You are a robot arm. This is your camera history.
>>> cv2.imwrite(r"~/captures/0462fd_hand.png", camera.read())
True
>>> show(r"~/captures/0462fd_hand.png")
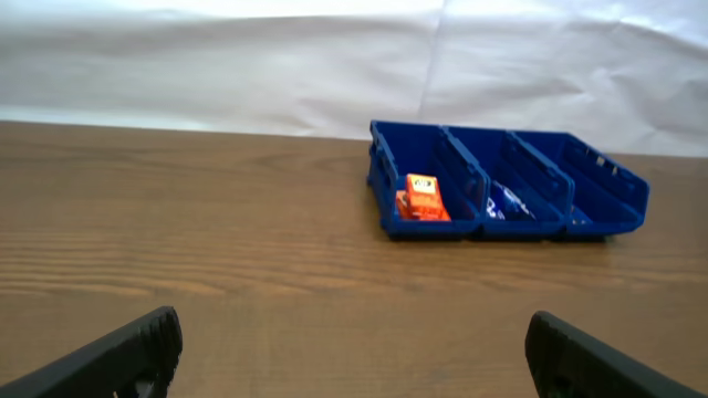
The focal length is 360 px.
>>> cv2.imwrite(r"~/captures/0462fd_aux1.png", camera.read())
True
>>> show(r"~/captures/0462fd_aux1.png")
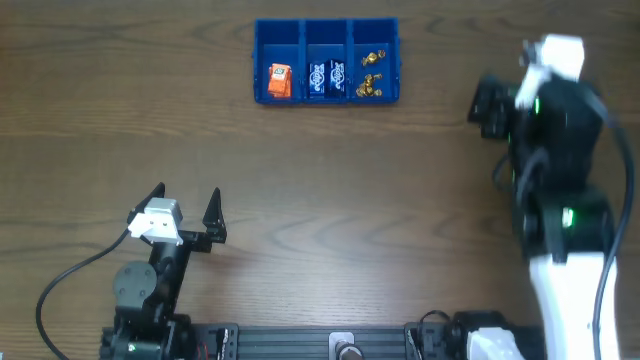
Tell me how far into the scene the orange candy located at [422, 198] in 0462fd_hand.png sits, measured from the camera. 39.4 centimeters.
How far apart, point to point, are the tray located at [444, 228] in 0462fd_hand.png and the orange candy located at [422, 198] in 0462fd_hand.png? 4.0 centimeters.
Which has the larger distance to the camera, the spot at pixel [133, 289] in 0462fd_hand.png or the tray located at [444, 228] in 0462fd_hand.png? The tray located at [444, 228] in 0462fd_hand.png.
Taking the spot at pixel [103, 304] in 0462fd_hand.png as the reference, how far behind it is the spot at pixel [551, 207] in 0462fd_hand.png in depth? 11.6 centimeters.
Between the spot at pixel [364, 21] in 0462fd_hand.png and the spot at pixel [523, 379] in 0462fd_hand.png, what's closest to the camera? The spot at pixel [523, 379] in 0462fd_hand.png.
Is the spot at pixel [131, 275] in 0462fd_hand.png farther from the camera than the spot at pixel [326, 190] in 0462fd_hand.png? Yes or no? No.
